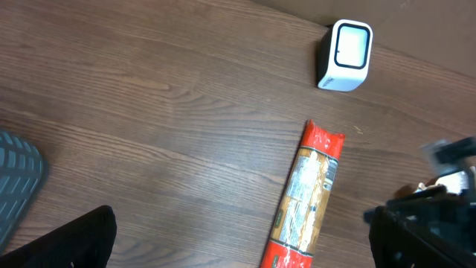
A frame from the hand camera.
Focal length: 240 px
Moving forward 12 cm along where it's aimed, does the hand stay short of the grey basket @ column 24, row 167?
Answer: Yep
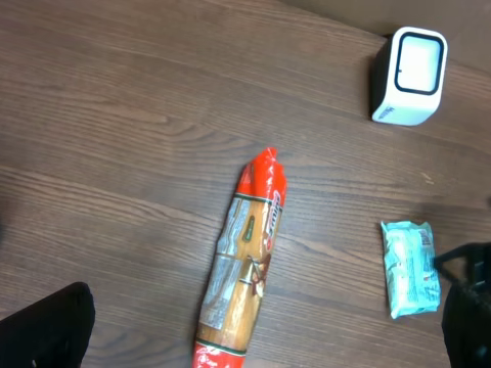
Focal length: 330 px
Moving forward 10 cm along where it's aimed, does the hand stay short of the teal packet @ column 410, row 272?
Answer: Yep
